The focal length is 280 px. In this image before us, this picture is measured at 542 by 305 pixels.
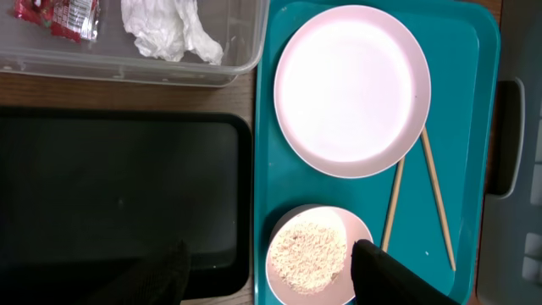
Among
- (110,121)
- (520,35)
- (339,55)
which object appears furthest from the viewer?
(520,35)

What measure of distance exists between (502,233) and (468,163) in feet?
0.323

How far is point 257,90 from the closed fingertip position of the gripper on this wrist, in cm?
21.8

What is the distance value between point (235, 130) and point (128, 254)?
176mm

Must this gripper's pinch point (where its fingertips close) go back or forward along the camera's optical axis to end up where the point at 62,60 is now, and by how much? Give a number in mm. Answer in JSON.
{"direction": "forward", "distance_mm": 94}

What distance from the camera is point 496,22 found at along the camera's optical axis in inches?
13.97

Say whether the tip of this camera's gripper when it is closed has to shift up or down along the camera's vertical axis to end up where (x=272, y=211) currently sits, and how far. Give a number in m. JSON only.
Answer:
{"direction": "down", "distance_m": 0.033}

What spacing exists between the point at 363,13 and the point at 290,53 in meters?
0.094

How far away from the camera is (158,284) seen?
0.233ft

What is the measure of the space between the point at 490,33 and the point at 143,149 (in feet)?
1.433

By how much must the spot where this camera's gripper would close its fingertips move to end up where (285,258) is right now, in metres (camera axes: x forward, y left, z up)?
(0.215, -0.016, -0.085)

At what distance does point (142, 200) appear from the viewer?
29.1cm

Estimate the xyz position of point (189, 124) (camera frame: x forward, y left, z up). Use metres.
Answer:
(0.292, 0.088, 0.030)

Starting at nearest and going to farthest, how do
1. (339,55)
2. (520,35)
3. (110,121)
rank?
(110,121), (339,55), (520,35)

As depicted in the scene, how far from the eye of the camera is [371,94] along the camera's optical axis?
32.4cm

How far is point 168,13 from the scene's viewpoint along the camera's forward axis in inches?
9.46

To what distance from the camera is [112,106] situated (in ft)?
0.905

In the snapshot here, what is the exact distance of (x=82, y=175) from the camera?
10.87 inches

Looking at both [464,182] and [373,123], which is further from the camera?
[464,182]

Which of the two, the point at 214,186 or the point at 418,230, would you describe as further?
the point at 418,230

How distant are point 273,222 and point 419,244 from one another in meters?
0.204

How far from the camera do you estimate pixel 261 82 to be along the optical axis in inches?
11.52

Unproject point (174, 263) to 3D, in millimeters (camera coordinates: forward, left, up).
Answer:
(82, 29, -33)

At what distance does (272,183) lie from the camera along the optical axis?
1.034ft

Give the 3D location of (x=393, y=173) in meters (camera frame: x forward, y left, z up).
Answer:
(0.344, -0.152, -0.025)

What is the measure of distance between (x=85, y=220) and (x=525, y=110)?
1.700 feet

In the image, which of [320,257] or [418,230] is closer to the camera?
[320,257]
